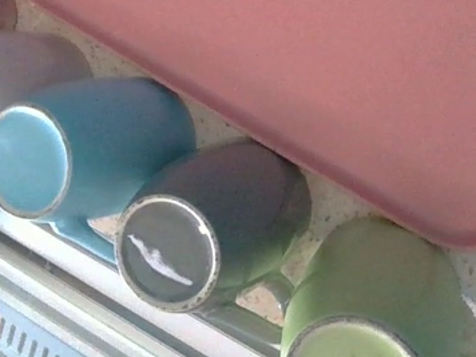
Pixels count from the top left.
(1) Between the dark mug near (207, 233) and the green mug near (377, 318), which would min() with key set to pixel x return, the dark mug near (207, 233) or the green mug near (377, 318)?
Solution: the dark mug
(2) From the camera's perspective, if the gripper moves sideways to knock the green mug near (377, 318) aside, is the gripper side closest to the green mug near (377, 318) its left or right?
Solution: right
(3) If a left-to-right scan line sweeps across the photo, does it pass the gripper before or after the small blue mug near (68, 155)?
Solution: after
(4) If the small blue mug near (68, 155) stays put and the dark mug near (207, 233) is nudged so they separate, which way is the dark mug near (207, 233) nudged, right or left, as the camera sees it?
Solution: right
